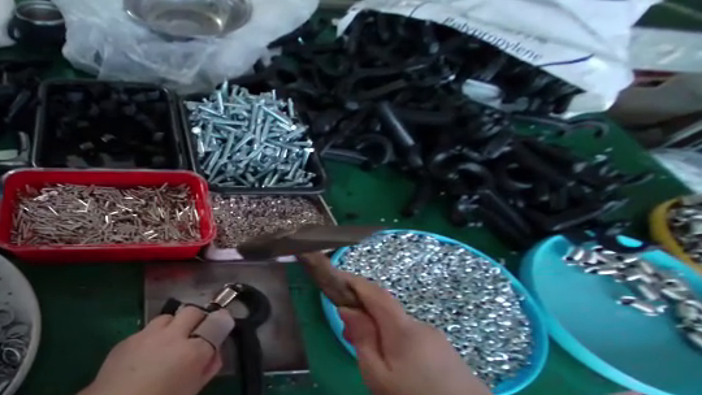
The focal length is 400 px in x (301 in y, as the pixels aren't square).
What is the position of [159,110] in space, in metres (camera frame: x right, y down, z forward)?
(-0.235, -0.152, 0.495)

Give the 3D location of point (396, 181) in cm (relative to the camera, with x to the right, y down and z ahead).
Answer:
(5.9, -2.7, 65.0)

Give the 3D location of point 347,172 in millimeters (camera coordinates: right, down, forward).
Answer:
(-7, -45, 618)

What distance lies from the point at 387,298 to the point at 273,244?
0.084 metres

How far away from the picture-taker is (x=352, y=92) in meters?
0.699

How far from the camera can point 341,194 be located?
58.2cm

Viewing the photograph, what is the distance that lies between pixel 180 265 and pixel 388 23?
0.718 metres

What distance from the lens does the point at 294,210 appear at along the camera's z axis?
0.489 meters

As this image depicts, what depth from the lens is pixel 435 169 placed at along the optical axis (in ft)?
2.135

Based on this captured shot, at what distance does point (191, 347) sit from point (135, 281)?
13.7 centimetres

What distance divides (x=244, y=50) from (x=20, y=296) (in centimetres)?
53.7

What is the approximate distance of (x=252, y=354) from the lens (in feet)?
1.066

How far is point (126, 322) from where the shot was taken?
312 millimetres

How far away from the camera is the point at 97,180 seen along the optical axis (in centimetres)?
36.5

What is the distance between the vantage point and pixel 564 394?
0.519 meters

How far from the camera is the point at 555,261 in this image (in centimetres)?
64.1
